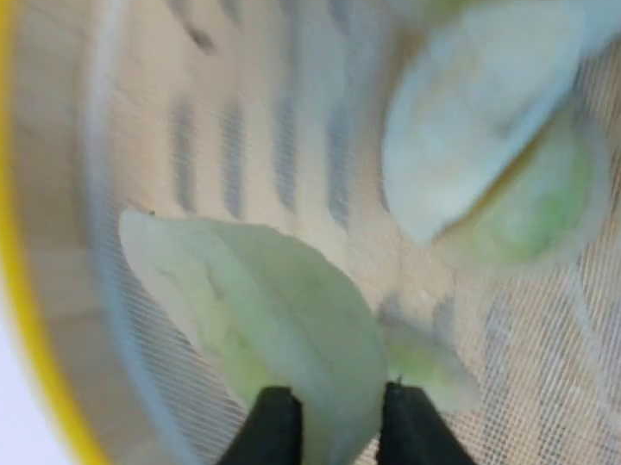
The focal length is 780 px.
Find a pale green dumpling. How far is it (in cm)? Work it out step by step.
Position in the image: (530, 227)
Edge pixels: (488, 267), (605, 144)
Apparent size = sqrt((605 - 488)**2 + (267 - 144)**2) = 170 px
Real size ~ 4.0 cm
Depth = focal length * real size / apparent size = 780 * 4.0 / 170 = 18.4 cm
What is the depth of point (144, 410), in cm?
19.6
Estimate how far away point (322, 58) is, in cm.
19.5
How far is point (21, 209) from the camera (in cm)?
17.6
